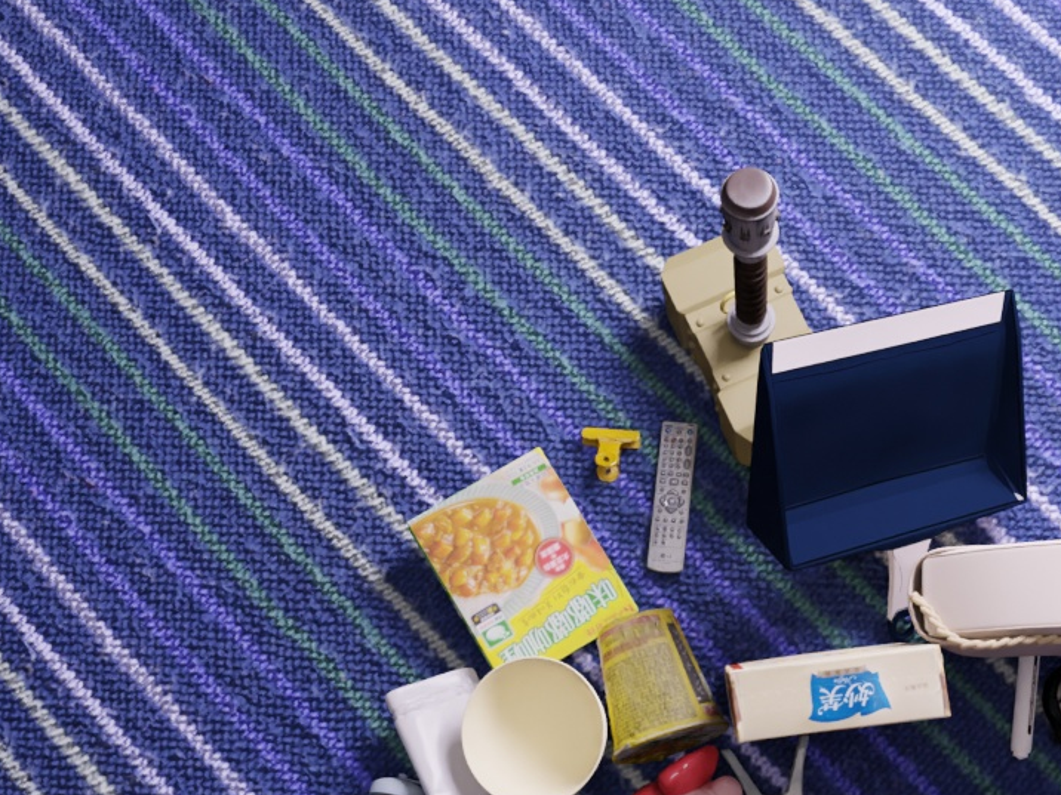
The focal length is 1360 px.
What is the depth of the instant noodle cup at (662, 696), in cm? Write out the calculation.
Edge pixels: (625, 618), (677, 753)
Real size ≈ 11.9 cm
Size in pixels = sqrt((677 - 625)^2 + (753 - 618)^2) = 145 px
Depth = focal length * real size / size in pixels = 1360 * 11.9 / 145 = 111.6 cm
